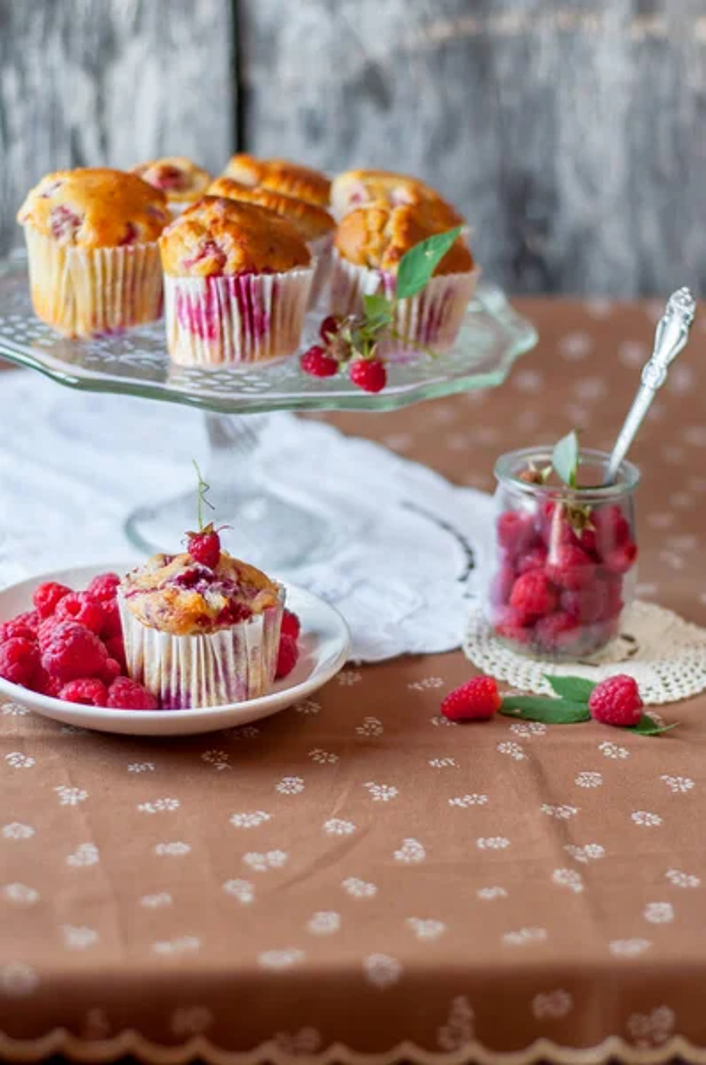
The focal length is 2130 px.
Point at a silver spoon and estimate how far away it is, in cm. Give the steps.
Position in the image: (655, 371)
Opposite edges: (607, 483), (689, 291)
Apparent size = sqrt((689 - 607)^2 + (483 - 291)^2) = 209 px
Real size: about 8.9 cm
Depth = focal length * real size / apparent size = 2130 * 8.9 / 209 = 90.7 cm
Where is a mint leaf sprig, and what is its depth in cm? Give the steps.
Position in the image: (570, 707)
Opposite edges: (506, 696), (676, 723)
Apparent size = sqrt((676 - 506)^2 + (723 - 696)^2) = 172 px
Real size: about 7.2 cm
Depth = focal length * real size / apparent size = 2130 * 7.2 / 172 = 89.2 cm
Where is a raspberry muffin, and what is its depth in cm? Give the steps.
Position in the image: (233, 284)
Opposite edges: (233, 201), (233, 362)
Apparent size = 362 - 201 = 161 px
Real size: about 7.4 cm
Depth = focal length * real size / apparent size = 2130 * 7.4 / 161 = 97.9 cm
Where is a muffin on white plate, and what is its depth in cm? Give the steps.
Position in the image: (201, 625)
Opposite edges: (155, 556), (249, 698)
Apparent size = sqrt((249 - 155)^2 + (698 - 556)^2) = 170 px
Real size: about 6.7 cm
Depth = focal length * real size / apparent size = 2130 * 6.7 / 170 = 83.9 cm
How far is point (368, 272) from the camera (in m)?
1.006
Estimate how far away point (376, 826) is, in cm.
80.4
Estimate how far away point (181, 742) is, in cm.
85.0
